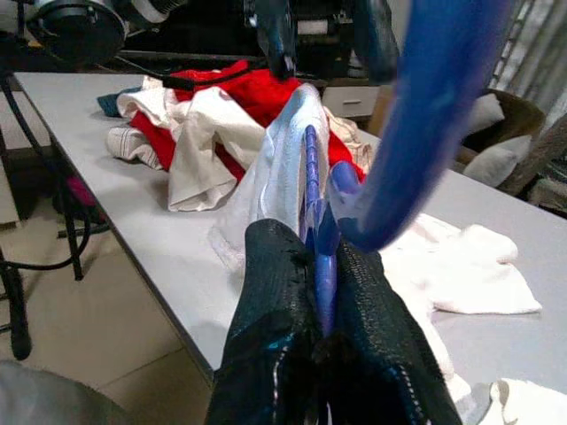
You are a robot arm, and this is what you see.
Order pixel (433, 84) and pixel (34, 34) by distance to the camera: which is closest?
Pixel (433, 84)
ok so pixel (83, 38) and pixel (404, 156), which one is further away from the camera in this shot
Pixel (83, 38)
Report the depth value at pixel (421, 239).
51.4 cm
